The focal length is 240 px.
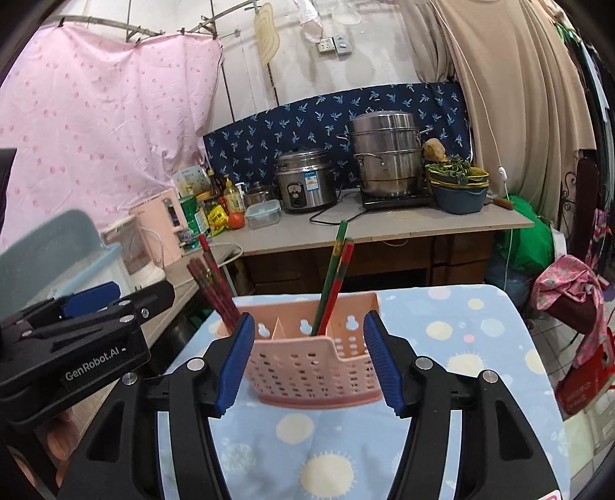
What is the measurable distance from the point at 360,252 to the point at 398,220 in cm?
17.0

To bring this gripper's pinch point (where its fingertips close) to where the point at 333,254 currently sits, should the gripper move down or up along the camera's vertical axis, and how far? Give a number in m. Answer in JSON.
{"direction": "up", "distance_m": 0.041}

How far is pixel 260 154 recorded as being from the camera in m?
1.199

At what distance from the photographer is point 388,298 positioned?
46.5cm

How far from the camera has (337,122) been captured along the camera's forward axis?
3.414 ft

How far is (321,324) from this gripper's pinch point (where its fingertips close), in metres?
0.139

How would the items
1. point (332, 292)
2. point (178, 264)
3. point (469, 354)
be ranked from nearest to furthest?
point (332, 292) < point (469, 354) < point (178, 264)

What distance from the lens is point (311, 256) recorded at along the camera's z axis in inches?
34.39

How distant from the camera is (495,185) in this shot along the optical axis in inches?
33.79

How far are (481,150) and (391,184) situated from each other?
58.2cm

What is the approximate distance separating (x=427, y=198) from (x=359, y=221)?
0.944 ft

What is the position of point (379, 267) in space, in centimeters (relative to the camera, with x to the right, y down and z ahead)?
(25.4, 3.3, 83.7)

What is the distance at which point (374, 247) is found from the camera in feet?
2.600

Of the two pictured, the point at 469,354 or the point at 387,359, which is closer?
the point at 387,359

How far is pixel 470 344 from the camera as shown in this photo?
30.3cm

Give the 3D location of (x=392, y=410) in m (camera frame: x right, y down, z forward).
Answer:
(0.109, 0.200, 0.252)

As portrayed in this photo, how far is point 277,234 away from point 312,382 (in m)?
0.644

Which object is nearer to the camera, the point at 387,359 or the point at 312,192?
the point at 387,359

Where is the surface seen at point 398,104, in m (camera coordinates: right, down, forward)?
(0.439, -0.761, 0.939)

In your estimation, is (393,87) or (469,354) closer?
(469,354)

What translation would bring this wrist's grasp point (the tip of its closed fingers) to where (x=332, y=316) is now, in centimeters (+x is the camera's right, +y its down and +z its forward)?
(2.8, 3.4, 15.5)

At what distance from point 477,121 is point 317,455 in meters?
1.306

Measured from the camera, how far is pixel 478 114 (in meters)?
0.749

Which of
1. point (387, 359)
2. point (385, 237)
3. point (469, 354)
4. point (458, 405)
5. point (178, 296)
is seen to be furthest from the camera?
point (385, 237)

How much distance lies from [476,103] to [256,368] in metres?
1.288

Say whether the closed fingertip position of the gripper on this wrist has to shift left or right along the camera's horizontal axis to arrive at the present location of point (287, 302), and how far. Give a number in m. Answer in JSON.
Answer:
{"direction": "left", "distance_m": 0.027}

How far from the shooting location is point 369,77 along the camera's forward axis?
982 mm
